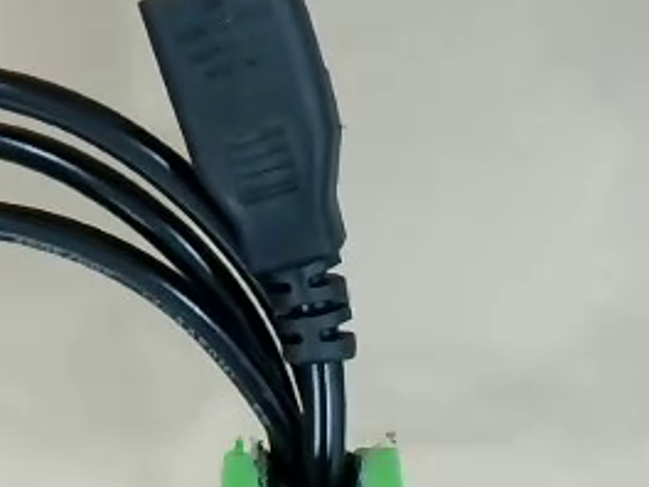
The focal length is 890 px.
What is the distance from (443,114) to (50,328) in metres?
0.150

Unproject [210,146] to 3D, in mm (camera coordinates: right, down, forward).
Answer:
(-16, -13, 122)

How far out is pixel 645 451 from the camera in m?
0.303

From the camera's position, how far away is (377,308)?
0.957 ft

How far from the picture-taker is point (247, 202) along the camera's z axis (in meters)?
0.123

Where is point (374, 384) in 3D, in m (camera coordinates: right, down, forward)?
(0.017, 0.048, 0.298)

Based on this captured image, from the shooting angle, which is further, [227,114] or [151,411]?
[151,411]

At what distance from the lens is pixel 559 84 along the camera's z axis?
27.1 cm

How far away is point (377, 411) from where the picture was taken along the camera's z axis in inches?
11.85

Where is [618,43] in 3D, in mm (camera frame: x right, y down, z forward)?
(93, -64, 267)

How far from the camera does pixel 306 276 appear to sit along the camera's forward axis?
12.7 centimetres

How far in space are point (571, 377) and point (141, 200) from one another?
0.204 m

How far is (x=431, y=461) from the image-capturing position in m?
0.306

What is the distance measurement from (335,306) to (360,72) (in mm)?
157

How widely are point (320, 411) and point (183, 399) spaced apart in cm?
17.9

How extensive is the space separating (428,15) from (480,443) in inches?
5.76

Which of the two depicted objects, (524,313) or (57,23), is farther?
(524,313)

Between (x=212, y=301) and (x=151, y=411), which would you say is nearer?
(x=212, y=301)

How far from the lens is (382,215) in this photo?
11.16 inches

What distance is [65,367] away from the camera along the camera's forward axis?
300 millimetres

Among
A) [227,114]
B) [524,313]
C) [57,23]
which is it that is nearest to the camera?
[227,114]

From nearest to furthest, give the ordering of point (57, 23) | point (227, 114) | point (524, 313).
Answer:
point (227, 114)
point (57, 23)
point (524, 313)
